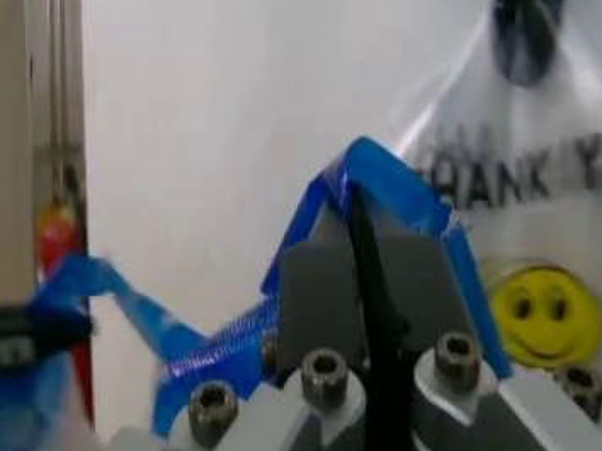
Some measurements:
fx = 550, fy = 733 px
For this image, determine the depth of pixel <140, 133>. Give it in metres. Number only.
0.881
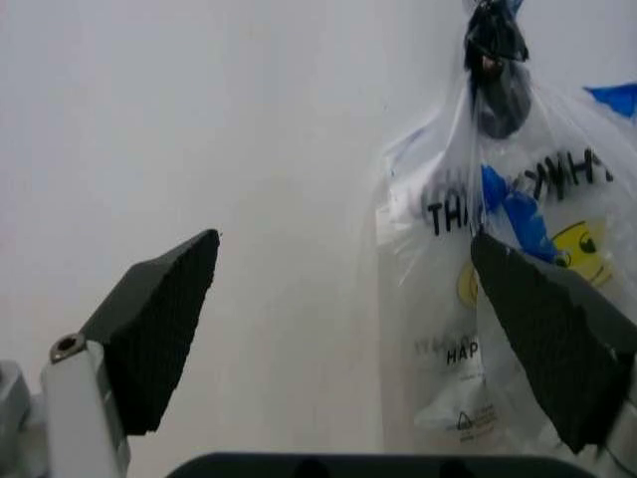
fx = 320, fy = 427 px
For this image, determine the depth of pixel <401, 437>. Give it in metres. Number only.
0.416
